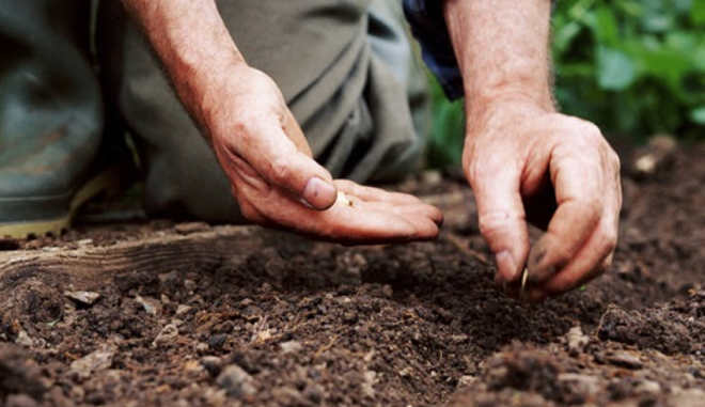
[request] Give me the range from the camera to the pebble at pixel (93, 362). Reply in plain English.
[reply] Looks like 27.0 inches.
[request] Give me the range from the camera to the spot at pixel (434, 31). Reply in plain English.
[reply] Looks like 39.0 inches.
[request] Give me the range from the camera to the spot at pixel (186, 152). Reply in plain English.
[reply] Looks like 38.7 inches.
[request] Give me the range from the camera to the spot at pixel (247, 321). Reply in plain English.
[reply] Looks like 29.6 inches.
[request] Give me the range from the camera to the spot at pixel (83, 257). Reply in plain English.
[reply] Looks like 32.7 inches.
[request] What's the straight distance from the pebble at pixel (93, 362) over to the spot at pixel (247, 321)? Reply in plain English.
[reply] That's roughly 4.5 inches.
